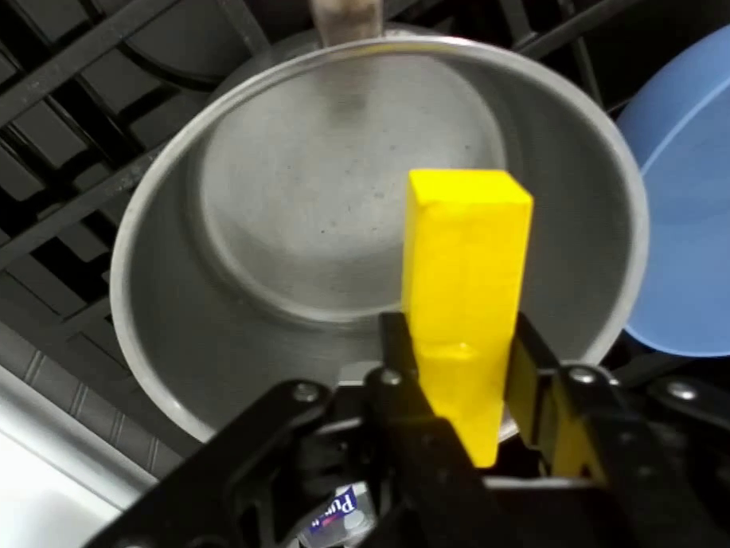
Question: closer one? point <570, 512> / point <489, 393>
Answer: point <570, 512>

Question: Depth of the block at <468, 255> from the viewer (millimetres)? Number only.
Answer: 150

Question: Between the block at <468, 255> and point <100, 401>, what's the distance (millimetres)? Number only.
Answer: 415

Question: How far is point <489, 393> located from point <603, 58> (millimetres)? Number only.
Answer: 196

Question: Depth check: is point <100, 401> in front of point <5, 448> from the camera's point of view? True or false?
Answer: false

Question: quick check: point <590, 477> or point <603, 58> closer to cam?
Answer: point <590, 477>

